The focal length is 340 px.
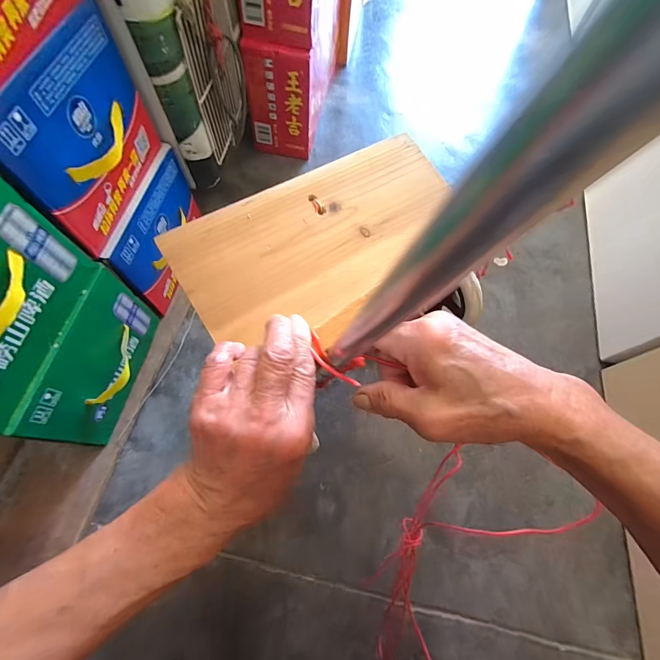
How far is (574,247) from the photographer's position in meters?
0.672

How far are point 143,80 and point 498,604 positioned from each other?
79.1 centimetres

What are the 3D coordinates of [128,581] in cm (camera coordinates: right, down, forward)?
(-10.7, 13.4, 18.2)

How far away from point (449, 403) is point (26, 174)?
40.4 centimetres

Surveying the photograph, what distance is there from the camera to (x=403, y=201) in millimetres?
428

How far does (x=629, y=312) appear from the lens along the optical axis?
0.551 metres

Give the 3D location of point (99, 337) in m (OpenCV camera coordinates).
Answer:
(-0.293, 0.010, 0.433)

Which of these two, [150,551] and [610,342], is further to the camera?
[610,342]

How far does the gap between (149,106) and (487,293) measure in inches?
23.21

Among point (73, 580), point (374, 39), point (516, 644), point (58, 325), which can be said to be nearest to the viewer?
point (73, 580)

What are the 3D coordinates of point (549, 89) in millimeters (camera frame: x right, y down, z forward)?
(655, -718, 1019)

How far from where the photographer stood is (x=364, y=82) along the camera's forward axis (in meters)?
0.891

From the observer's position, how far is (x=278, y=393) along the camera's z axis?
18.8cm

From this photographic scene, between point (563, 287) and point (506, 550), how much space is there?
1.492 feet

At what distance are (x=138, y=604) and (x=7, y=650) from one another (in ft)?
0.185

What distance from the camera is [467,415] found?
17.7 cm

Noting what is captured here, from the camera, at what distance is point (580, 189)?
720 mm

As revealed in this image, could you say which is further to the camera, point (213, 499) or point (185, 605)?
point (185, 605)

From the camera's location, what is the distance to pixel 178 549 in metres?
0.188

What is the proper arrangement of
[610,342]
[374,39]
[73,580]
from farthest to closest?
[374,39] > [610,342] > [73,580]

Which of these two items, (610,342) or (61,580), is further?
(610,342)

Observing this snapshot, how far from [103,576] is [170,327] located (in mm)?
442

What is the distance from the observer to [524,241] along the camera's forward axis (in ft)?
2.187
